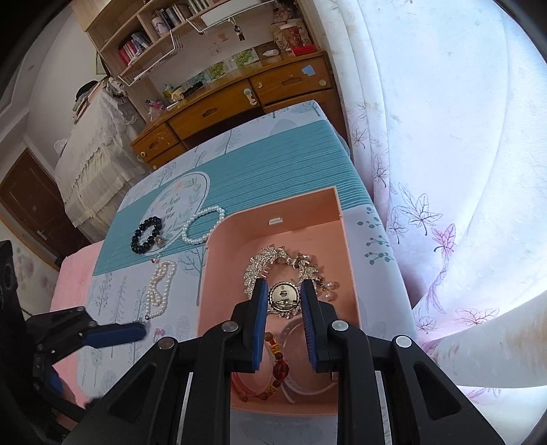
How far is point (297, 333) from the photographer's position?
161 millimetres

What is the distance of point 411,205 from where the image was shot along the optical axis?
1.041 ft

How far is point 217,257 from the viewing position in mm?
203

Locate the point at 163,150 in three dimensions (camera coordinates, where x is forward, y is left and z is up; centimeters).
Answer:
(101.8, 70.1, 49.8)

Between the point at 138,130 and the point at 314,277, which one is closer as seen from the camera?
the point at 314,277

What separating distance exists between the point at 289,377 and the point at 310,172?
243 millimetres

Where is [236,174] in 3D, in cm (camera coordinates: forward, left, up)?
(34.0, 7.8, 10.3)

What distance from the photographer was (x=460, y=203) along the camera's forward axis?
20.9 centimetres

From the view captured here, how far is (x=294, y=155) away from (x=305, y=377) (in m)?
0.296

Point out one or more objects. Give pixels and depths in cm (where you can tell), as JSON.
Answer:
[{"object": "pearl necklace", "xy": [159, 291]}, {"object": "black bead bracelet", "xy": [147, 234]}, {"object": "tree-print cloth", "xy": [112, 301], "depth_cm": 29.3}, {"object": "round gold medallion", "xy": [282, 297], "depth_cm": 12.5}, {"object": "white pearl bracelet", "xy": [203, 226]}, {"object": "pink box", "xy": [218, 260], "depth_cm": 20.2}]

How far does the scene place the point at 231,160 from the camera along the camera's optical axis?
0.378 meters

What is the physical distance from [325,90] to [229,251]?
0.878 meters

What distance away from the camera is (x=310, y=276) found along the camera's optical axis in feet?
0.608

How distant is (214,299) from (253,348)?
0.401 ft

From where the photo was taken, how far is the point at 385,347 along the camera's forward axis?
7.2 centimetres

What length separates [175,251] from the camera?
29.2 centimetres

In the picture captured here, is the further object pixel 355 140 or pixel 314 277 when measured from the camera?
pixel 355 140

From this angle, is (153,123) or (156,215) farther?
(153,123)
